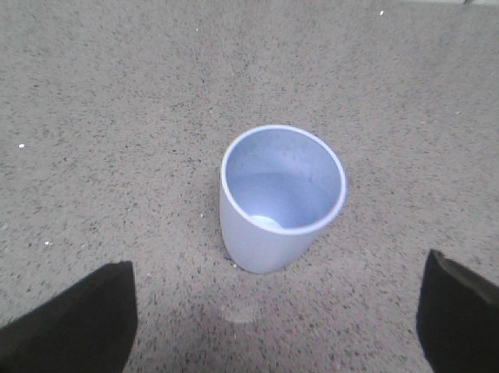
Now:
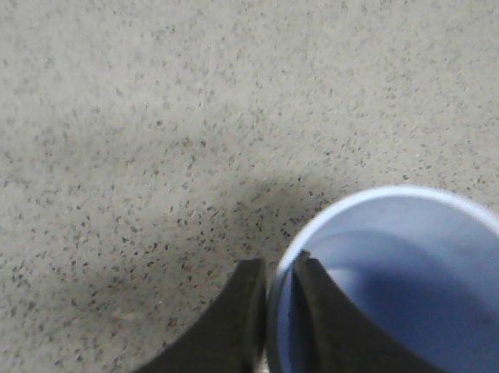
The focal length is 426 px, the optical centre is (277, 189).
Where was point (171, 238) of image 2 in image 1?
[181, 210]
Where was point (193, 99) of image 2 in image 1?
[194, 137]
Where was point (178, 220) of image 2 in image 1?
[185, 200]
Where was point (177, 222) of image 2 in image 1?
[184, 201]
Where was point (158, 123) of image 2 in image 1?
[173, 149]
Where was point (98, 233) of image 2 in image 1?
[138, 207]
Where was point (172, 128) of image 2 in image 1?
[182, 152]
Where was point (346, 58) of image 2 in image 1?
[287, 113]
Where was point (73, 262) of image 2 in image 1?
[124, 221]
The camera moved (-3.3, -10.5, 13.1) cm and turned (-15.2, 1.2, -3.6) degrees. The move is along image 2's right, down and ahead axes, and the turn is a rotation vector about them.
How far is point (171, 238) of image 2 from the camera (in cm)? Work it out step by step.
Same point in image 1: (181, 210)
Lens distortion: small
Corrected for the turn = (181, 210) rotated by (15.2, -1.2, 3.6) degrees = (172, 89)
Disparity in y = 89 - 238 = -149 px
Pixels from centre = 89 - 189 = -100 px
Depth = (focal length × move down - pixels from centre × move ahead) / disparity = (426 × (-10.5) - (-100) × 13.1) / (-149) = (-4473 - (-1310)) / (-149) = -3163 / (-149) = 21.2 cm
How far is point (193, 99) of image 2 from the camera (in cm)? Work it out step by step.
Same point in image 1: (194, 137)
Lens distortion: small
Corrected for the turn = (194, 137) rotated by (15.2, -1.2, 3.6) degrees = (186, 9)
Disparity in y = 9 - 99 = -90 px
Pixels from centre = 9 - 189 = -180 px
Depth = (focal length × move down - pixels from centre × move ahead) / disparity = (426 × (-10.5) - (-180) × 13.1) / (-90) = (-4473 - (-2358)) / (-90) = -2115 / (-90) = 23.5 cm
